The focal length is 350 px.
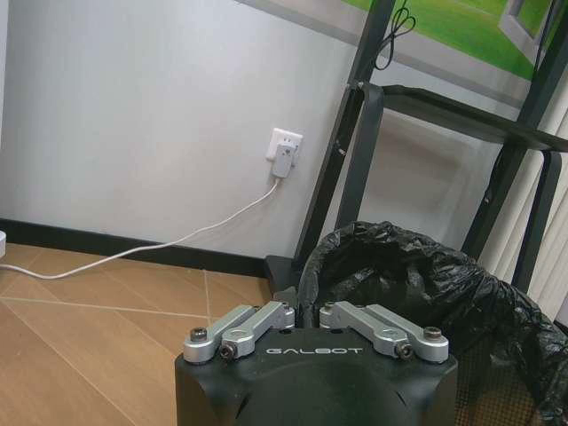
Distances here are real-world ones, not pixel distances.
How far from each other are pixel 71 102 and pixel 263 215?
1.766ft

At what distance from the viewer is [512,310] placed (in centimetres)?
26.0

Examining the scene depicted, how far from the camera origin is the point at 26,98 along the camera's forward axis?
2.524ft

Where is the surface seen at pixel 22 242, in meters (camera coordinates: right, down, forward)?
(-0.648, 0.058, 0.856)

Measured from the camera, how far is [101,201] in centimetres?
88.0

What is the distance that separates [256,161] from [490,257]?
0.787m

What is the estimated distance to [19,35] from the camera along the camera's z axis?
0.730 meters

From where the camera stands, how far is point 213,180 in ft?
3.055

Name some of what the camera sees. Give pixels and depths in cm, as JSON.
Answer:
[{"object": "black liner", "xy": [418, 274], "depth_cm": 27.1}]

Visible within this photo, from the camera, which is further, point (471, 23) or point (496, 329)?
point (471, 23)

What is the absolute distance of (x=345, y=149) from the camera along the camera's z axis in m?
0.851

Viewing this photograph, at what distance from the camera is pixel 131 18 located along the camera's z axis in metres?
0.768

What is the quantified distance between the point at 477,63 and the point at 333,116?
46.3 centimetres

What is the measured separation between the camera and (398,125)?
39.83 inches

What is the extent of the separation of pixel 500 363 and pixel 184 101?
0.820 metres

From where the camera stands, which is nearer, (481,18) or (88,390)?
(88,390)

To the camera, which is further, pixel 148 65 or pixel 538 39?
pixel 538 39

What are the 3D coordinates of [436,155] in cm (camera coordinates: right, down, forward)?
(46.7, -19.6, 107.5)
